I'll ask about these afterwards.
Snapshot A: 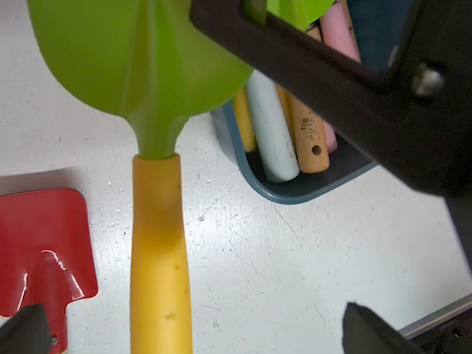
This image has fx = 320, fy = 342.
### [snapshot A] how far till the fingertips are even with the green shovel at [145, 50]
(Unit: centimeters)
4.1 cm

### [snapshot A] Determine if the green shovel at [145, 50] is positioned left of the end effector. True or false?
True

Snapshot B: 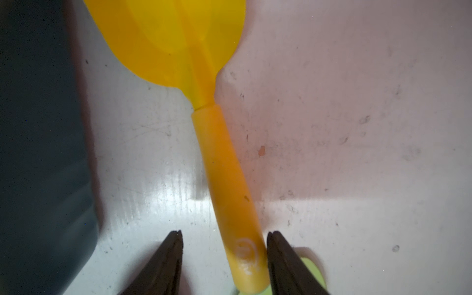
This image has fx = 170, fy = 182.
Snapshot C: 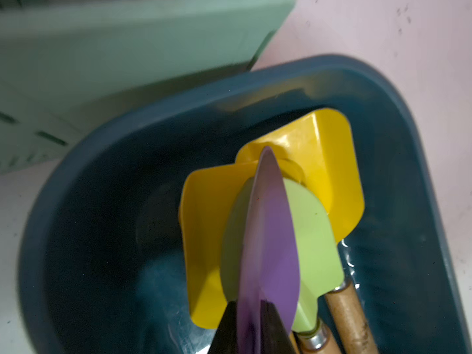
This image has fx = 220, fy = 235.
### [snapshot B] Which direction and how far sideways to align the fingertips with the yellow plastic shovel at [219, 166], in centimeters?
Left by 0.5 cm

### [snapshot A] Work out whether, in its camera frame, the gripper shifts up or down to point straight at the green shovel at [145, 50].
Up

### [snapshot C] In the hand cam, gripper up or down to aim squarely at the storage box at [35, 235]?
Up

